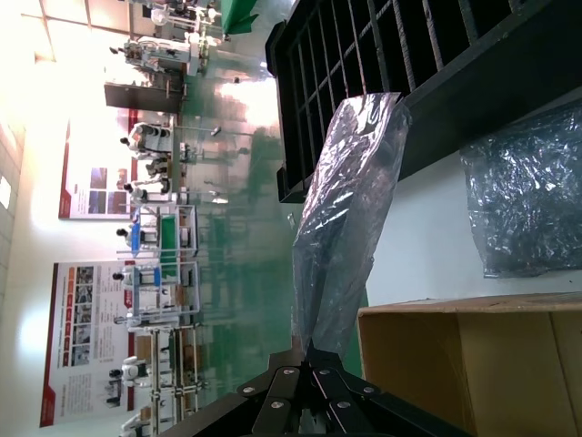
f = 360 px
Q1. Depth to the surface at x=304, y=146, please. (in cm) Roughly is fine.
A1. Roughly 63 cm.

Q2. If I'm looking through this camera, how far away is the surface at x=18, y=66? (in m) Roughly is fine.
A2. 6.10 m, roughly.

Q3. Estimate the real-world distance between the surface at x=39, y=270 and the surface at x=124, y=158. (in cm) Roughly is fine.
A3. The distance is about 254 cm.

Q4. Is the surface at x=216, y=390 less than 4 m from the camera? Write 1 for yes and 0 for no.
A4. 0

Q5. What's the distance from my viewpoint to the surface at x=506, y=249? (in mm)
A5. The depth is 395 mm.

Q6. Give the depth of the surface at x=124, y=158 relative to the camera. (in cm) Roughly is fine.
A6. It's 712 cm away.

